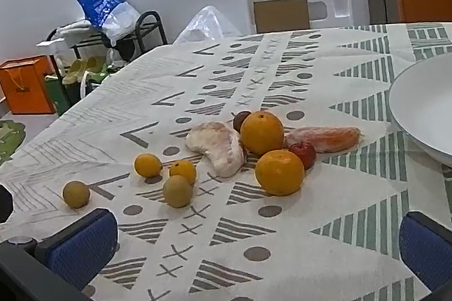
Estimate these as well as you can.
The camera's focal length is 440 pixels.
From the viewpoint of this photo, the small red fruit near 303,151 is fifteen inches away.
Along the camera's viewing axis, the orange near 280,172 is fourteen inches out.
